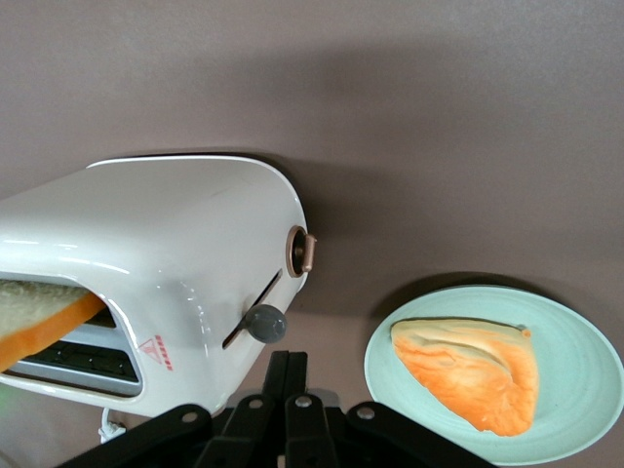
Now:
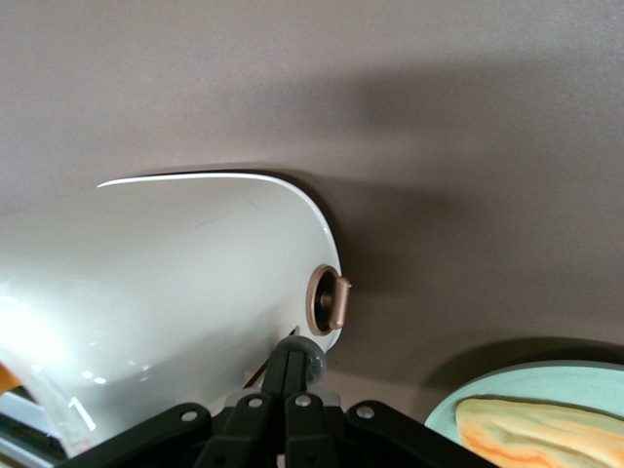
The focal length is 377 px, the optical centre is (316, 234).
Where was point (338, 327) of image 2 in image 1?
[308, 270]
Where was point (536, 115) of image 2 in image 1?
[442, 119]
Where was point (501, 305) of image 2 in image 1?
[421, 251]
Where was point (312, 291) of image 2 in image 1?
[289, 244]
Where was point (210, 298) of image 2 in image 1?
[227, 246]
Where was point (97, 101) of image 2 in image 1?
[86, 88]
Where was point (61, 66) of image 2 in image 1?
[48, 54]
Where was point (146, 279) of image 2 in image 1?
[187, 232]
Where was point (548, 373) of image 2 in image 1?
[451, 296]
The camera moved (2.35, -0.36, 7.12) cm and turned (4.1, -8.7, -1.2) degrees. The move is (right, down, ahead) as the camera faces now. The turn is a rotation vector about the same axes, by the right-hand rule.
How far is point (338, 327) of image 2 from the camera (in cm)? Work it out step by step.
In image 1: (308, 270)
Lens distortion: small
Without the rotation = (308, 270) rotated by (-4.1, 8.7, 1.2) degrees = (365, 298)
Parallax in y = 298 - 327 = -29 px
Pixels from centre = 298 - 234 = 64 px
Depth = (focal length * move down - pixels from centre * move ahead) / parallax = (377 * (-0.36) - 64 * 7.12) / (-29) = (-135.72 - 455.68) / (-29) = -591.4 / (-29) = 20.4 cm
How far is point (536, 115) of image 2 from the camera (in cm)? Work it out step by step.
In image 1: (442, 119)
Lens distortion: small
Without the rotation = (442, 119) rotated by (-4.1, 8.7, 1.2) degrees = (509, 145)
Parallax in y = 145 - 115 = 30 px
Pixels from centre = 145 - 234 = -89 px
Depth = (focal length * move down - pixels from centre * move ahead) / parallax = (377 * (-0.36) - (-89) * 7.12) / 30 = (-135.72 - (-633.68)) / 30 = 497.96 / 30 = 16.6 cm
